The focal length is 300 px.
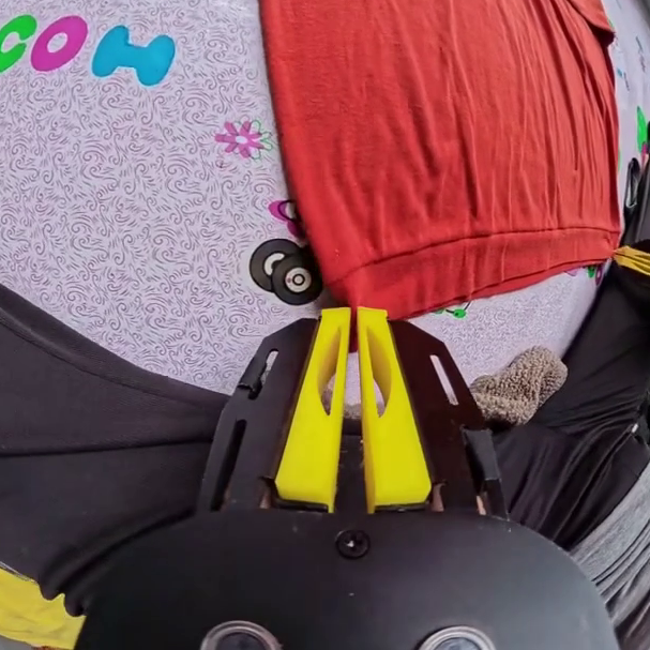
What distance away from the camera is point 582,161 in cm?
25.8

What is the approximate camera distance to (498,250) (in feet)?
0.789

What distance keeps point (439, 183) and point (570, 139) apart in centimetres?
23.7

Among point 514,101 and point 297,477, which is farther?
point 514,101

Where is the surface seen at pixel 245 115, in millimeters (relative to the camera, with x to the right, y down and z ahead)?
(-46, -116, 142)

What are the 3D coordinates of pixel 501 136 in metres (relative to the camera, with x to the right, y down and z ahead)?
(0.152, -0.164, 0.203)

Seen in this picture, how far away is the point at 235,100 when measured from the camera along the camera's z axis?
0.136 meters

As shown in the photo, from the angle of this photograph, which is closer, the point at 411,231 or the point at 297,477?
the point at 297,477

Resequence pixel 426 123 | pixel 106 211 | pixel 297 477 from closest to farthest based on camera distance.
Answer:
1. pixel 297 477
2. pixel 106 211
3. pixel 426 123

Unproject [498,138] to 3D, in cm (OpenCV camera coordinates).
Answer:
(14.8, -16.1, 20.2)

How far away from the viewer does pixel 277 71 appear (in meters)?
0.134

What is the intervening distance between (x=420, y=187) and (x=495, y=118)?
0.111 metres

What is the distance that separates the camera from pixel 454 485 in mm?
61

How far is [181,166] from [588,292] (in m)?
0.565

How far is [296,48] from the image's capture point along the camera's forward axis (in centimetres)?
13.2

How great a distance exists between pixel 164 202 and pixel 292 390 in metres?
0.129

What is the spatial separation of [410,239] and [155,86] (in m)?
0.187

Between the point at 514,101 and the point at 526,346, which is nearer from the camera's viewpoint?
the point at 514,101

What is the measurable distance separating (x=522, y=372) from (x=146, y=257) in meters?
0.360

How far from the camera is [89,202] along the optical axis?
128 mm

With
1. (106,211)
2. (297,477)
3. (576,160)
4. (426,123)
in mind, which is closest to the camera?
(297,477)

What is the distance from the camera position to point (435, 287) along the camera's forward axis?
0.228 meters

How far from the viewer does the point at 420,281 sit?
219 mm
